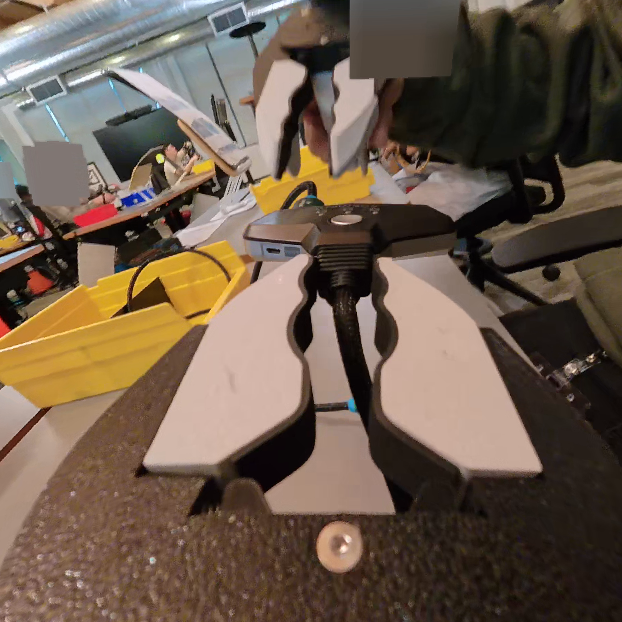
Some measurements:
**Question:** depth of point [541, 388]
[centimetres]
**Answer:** 7.4 cm

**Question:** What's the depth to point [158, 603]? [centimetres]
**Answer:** 4.8 cm

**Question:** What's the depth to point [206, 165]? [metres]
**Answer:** 4.792 m

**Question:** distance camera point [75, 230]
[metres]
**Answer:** 3.290 m

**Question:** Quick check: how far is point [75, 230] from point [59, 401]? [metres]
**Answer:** 3.301 m

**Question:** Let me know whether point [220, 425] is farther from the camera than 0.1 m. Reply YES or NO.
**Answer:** NO

